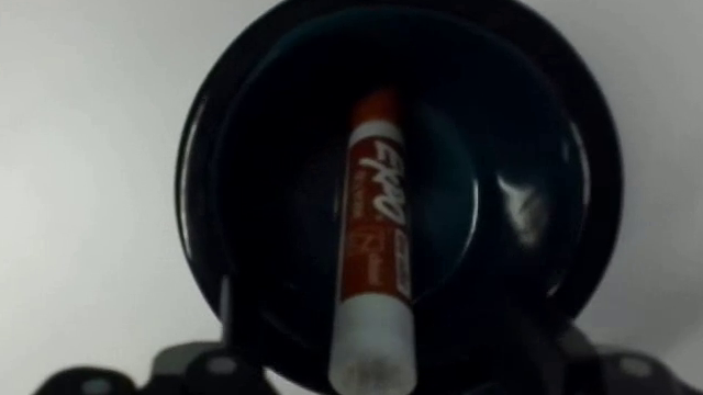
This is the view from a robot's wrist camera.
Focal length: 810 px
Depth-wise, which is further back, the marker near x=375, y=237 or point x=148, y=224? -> point x=148, y=224
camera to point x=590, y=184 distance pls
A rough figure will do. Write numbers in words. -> eight inches
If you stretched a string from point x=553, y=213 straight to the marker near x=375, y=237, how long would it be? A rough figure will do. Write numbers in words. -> two inches
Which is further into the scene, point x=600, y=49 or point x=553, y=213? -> point x=600, y=49
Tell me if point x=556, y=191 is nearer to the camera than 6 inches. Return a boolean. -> false
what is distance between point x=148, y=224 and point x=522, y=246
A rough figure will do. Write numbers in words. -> five inches
